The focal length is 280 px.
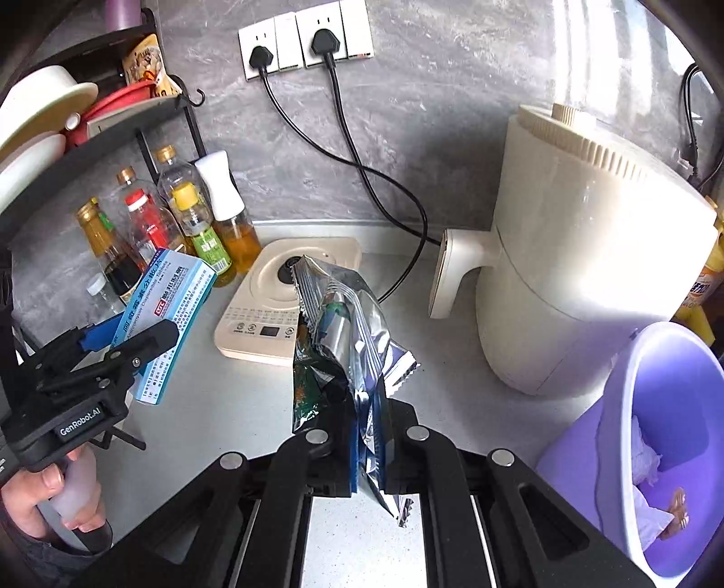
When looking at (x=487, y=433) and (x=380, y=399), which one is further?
(x=487, y=433)

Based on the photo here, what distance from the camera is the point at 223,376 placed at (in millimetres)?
311

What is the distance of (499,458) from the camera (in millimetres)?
62

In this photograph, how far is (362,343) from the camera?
0.358ft

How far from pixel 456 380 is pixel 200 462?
0.299 metres

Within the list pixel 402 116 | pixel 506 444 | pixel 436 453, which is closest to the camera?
pixel 436 453

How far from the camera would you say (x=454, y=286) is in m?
0.267

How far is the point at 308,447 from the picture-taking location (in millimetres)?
70

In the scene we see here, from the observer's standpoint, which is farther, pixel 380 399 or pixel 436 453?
pixel 380 399

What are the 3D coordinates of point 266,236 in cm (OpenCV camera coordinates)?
(-16.7, -12.9, 45.8)

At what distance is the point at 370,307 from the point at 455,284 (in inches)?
6.83

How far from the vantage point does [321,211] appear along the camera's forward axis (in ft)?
1.369

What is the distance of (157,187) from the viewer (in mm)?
323

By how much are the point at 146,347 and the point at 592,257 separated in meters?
0.270

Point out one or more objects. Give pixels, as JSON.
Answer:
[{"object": "purple bin", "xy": [634, 407]}]

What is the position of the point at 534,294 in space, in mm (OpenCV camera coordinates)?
(128, -12, 179)

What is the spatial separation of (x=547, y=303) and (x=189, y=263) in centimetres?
24.7

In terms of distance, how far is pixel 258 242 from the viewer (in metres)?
0.435
